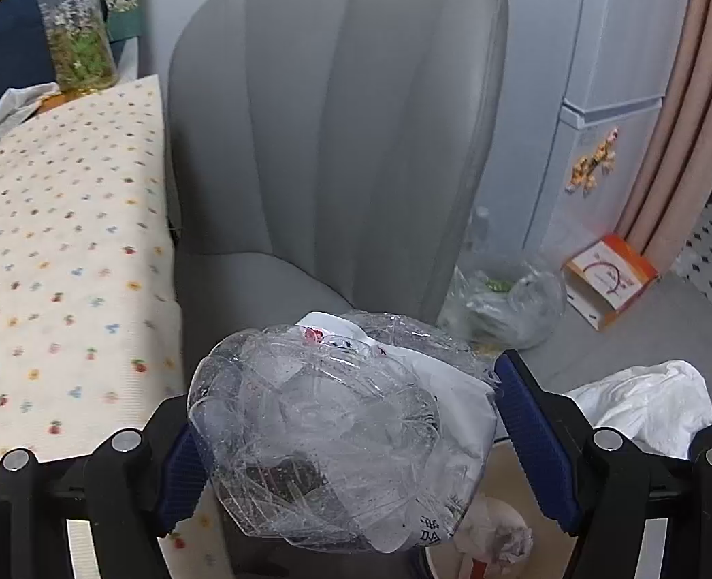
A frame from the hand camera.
The distance from the camera to the dotted table at (12, 256) is 23.0 centimeters.
The camera sees the tissue at (652, 406) at a depth of 14.3 centimeters.
Checking pixel (667, 421) against pixel (610, 285), the one with less depth is pixel (667, 421).
From the camera's viewpoint, the farther of pixel (312, 19) and pixel (495, 35) is pixel (312, 19).
The distance between the lens and the grey chair at (339, 120) is 45.8 centimeters.
The nearer to the camera, of pixel (494, 308) and pixel (402, 228), is pixel (402, 228).
